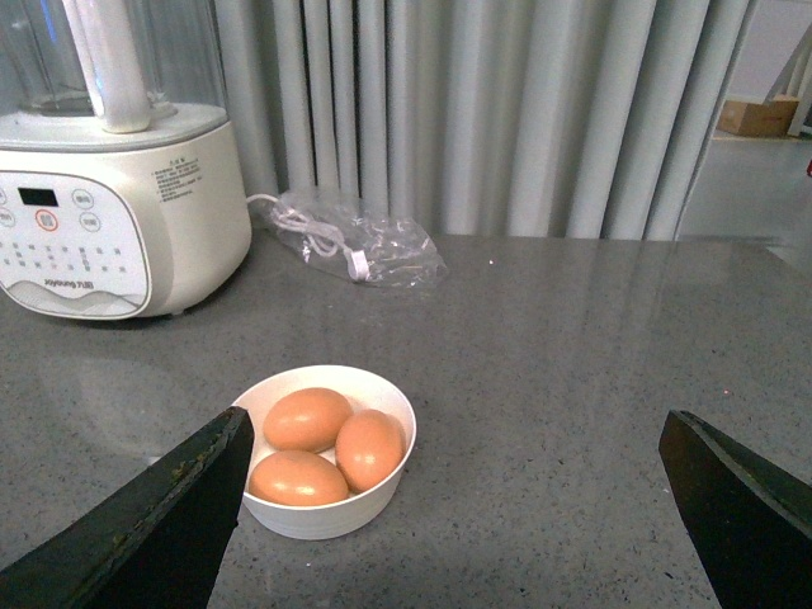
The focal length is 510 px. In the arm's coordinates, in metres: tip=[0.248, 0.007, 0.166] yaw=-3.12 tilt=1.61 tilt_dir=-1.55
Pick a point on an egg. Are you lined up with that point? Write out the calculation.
Egg: pixel (306, 419)
Where the gripper would land if it went straight down: below the picture
Offset right in the picture ≈ -0.074 m
Offset up in the picture ≈ 0.175 m
Picture right, in the arm's axes = (cos(yaw), sin(yaw)) = (cos(-3.12), sin(-3.12)) = (-1.000, -0.022)
Picture up, in the arm's axes = (-sin(yaw), cos(yaw)) = (0.022, -1.000)
Move = offset right * picture right + offset up * picture up = -0.074 * (-1.000, -0.022) + 0.175 * (0.022, -1.000) = (0.078, -0.173) m
Goal = tip + move = (0.248, 0.007) + (0.078, -0.173) = (0.326, -0.166) m
Distance to move = sqrt(0.078^2 + (-0.173)^2) = 0.190 m
Lined up (within 0.02 m)? 0.190 >= 0.02, so no
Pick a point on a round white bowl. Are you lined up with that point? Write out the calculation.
Round white bowl: pixel (362, 387)
Where the gripper would land if it went straight down: below the picture
Offset right in the picture ≈ -0.041 m
Offset up in the picture ≈ 0.210 m
Picture right, in the arm's axes = (cos(yaw), sin(yaw)) = (cos(-3.12), sin(-3.12)) = (-1.000, -0.022)
Picture up, in the arm's axes = (-sin(yaw), cos(yaw)) = (0.022, -1.000)
Move = offset right * picture right + offset up * picture up = -0.041 * (-1.000, -0.022) + 0.210 * (0.022, -1.000) = (0.046, -0.209) m
Goal = tip + move = (0.248, 0.007) + (0.046, -0.209) = (0.294, -0.202) m
Distance to move = sqrt(0.046^2 + (-0.209)^2) = 0.214 m
Lined up (within 0.02 m)? 0.214 >= 0.02, so no
